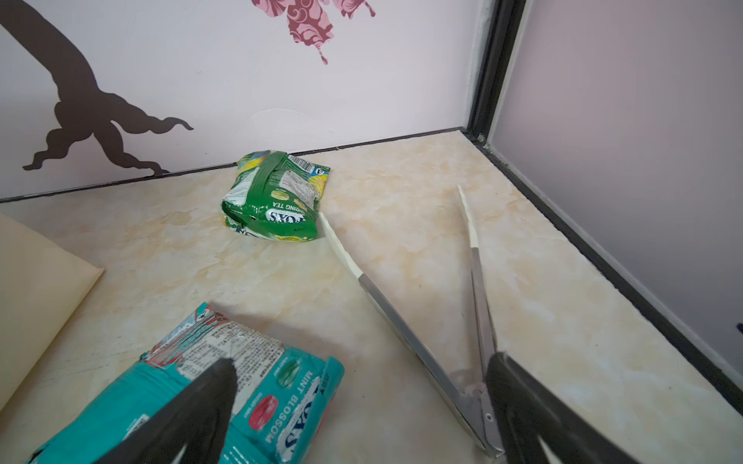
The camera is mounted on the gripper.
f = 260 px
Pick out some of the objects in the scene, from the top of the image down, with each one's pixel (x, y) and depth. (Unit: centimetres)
1. green candy bag: [273, 195]; 28.0 cm
2. teal candy bag: [283, 396]; 16.4 cm
3. metal tongs: [474, 409]; 17.1 cm

